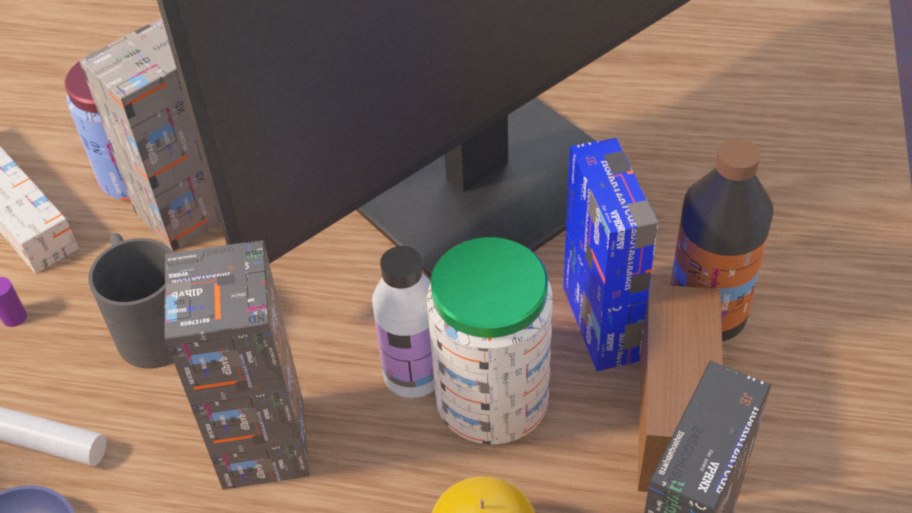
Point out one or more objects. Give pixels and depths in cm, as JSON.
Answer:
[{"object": "mug", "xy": [130, 283], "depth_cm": 97.9}, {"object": "bottle", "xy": [404, 323], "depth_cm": 86.6}]

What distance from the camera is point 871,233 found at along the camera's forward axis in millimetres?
1033

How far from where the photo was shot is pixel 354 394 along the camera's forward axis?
945 mm

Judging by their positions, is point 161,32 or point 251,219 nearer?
point 251,219

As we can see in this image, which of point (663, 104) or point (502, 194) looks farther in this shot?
point (663, 104)

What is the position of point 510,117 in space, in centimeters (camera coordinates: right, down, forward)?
(5.3, -13.4, 113.2)

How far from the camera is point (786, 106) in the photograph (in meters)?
1.142

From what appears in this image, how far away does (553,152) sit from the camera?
1099mm

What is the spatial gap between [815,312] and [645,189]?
0.635ft

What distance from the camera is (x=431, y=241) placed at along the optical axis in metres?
1.034

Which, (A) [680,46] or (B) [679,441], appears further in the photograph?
(A) [680,46]

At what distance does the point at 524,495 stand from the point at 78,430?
0.350 meters

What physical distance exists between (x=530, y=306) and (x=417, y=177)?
0.313 metres

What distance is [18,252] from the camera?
1.049 meters

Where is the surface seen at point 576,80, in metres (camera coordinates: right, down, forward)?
(0.121, -0.176, 1.178)

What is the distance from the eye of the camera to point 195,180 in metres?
1.018

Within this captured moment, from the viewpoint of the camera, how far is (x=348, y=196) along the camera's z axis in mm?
944

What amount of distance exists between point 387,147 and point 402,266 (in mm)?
135
